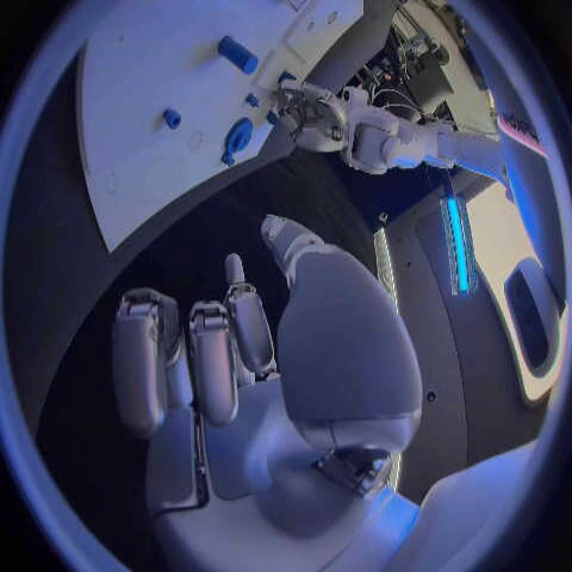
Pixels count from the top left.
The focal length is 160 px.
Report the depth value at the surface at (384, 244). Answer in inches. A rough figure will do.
86 inches
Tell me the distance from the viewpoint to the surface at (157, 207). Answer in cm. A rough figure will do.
19 centimetres
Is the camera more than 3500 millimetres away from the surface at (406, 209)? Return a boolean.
false
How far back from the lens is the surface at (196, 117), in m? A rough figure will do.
0.14 metres
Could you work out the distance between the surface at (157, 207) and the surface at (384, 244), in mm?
2716 millimetres
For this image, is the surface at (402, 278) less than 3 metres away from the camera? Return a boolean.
true
